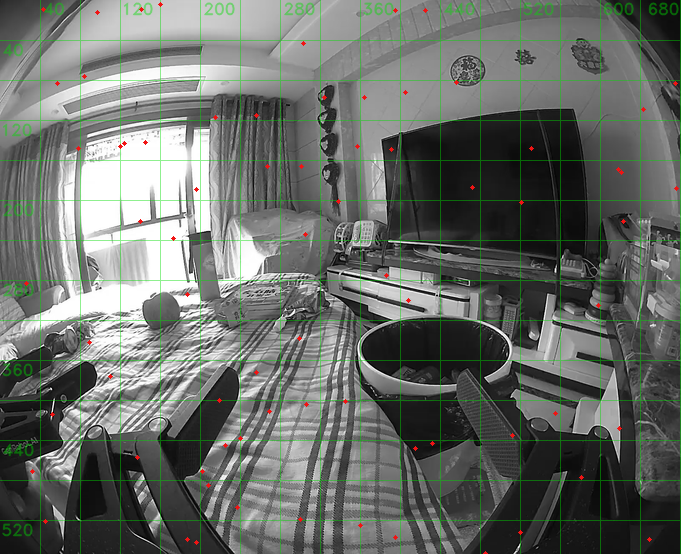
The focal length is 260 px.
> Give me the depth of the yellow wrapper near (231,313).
approximately 47.5cm
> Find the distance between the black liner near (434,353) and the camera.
approximately 41.5cm
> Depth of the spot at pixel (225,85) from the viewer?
approximately 184.3cm
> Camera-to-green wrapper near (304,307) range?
approximately 51.7cm
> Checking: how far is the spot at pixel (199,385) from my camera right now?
approximately 28.8cm
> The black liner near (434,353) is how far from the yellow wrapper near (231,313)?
approximately 38.0cm
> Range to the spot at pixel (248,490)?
approximately 15.1cm
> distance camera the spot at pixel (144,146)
approximately 215.1cm
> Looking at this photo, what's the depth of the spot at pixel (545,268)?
approximately 93.8cm
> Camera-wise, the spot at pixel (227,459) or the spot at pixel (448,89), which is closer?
the spot at pixel (227,459)
